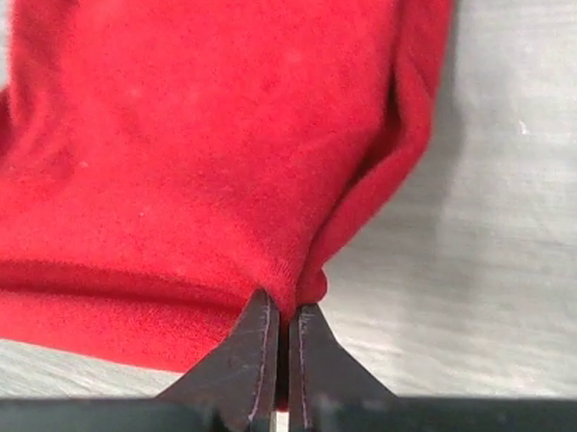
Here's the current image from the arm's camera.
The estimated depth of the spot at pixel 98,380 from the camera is 310 millimetres.
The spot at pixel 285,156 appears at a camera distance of 209 millimetres.
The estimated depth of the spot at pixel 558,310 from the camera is 192 millimetres.
